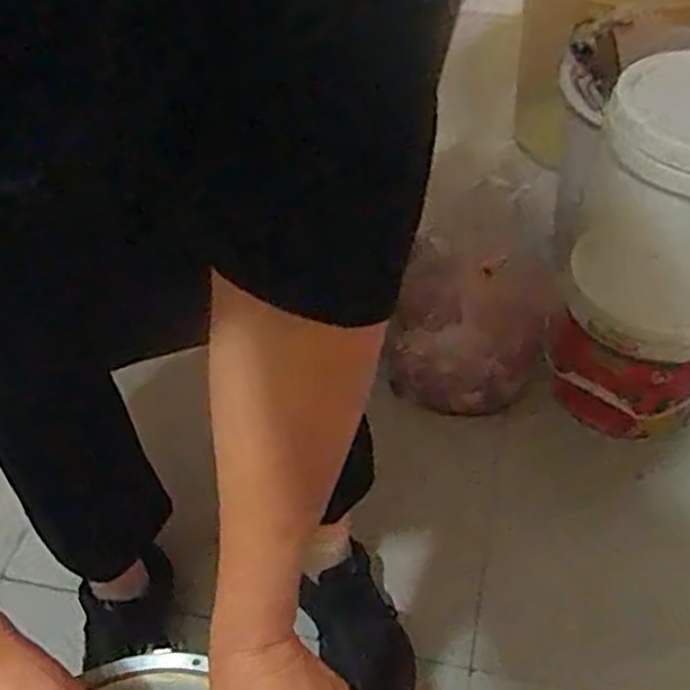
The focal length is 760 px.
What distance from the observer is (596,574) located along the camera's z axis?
983 millimetres

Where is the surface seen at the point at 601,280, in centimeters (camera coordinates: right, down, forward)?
(31.8, -7.2, 96.5)

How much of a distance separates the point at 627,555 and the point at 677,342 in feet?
1.017

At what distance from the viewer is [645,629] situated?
935 mm

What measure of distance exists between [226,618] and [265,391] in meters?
0.141

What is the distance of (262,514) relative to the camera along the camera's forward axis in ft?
1.207

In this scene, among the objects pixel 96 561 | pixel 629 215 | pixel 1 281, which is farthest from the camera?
pixel 629 215

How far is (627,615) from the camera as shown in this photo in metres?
0.948

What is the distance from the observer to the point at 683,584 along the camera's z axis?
990 millimetres

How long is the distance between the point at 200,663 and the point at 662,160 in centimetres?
66.9

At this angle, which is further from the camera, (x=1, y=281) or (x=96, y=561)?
(x=96, y=561)

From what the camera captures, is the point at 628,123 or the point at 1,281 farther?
the point at 628,123

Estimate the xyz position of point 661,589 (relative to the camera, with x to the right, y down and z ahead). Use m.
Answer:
(0.433, 0.333, 0.985)

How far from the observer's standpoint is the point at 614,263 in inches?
37.29

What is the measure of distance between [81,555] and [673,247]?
72.9 centimetres

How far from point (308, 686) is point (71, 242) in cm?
35.5

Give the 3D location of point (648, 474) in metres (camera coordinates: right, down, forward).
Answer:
(0.447, 0.192, 1.091)

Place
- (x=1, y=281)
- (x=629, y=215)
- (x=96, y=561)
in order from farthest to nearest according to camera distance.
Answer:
(x=629, y=215), (x=96, y=561), (x=1, y=281)

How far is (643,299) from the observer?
2.988ft

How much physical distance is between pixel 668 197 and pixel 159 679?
2.429 ft

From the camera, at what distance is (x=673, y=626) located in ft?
3.092

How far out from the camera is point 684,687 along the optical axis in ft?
2.880

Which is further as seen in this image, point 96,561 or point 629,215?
point 629,215
